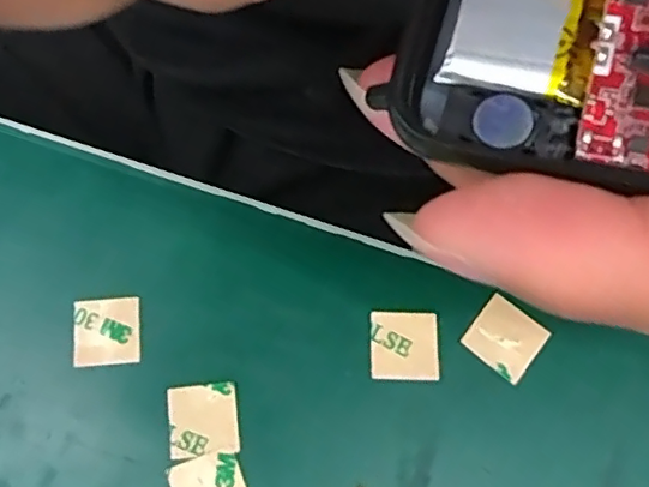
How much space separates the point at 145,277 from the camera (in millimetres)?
161

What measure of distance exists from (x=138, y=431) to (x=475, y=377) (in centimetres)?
7.7

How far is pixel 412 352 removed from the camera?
0.159 meters

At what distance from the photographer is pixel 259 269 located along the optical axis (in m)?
0.163

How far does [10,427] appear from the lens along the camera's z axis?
0.149 m

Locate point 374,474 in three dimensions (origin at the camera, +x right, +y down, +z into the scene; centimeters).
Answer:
(1.1, 5.0, 15.0)

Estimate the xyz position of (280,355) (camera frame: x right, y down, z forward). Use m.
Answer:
(-0.010, 0.026, 0.157)

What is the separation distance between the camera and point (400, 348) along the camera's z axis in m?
0.159

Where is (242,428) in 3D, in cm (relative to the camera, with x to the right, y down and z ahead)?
(-1.8, 4.1, 15.2)

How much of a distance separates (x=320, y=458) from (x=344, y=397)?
0.046ft

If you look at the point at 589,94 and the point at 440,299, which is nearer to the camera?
the point at 589,94

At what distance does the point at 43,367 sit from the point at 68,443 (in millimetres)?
18

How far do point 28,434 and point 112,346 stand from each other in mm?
26

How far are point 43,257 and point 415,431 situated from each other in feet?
0.317

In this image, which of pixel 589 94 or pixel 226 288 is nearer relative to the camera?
pixel 589 94

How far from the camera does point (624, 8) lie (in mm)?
84

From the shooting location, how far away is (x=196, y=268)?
0.162 metres

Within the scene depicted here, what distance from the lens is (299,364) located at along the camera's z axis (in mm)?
157

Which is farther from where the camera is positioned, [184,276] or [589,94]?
[184,276]

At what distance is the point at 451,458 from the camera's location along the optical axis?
0.153 m

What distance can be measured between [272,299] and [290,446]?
0.033 meters
